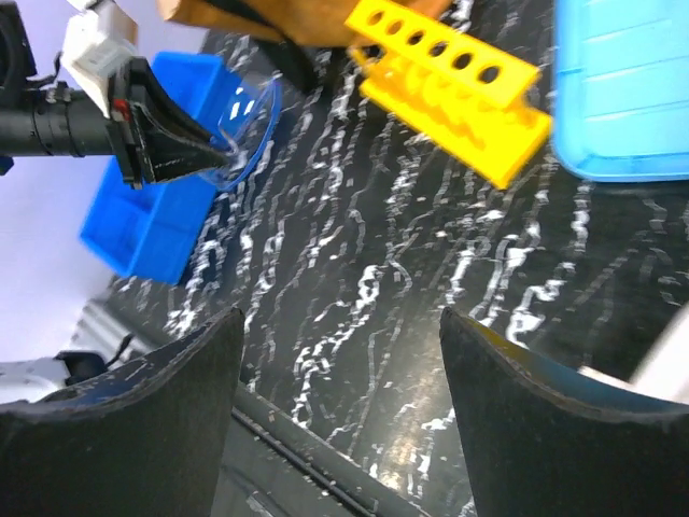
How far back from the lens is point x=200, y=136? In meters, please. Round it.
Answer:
The distance from the camera to point x=200, y=136 is 0.42 meters.
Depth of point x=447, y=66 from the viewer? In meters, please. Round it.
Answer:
Along the camera's viewing axis, point x=447, y=66 is 0.38 meters out.
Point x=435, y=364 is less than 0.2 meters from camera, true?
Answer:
no
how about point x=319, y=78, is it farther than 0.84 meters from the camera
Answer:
no
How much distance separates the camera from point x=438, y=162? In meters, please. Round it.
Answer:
In camera coordinates, point x=438, y=162 has a depth of 0.46 meters.
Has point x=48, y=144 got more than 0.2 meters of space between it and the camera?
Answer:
yes
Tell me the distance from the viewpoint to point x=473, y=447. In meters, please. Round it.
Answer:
Point x=473, y=447 sits 0.11 meters from the camera.
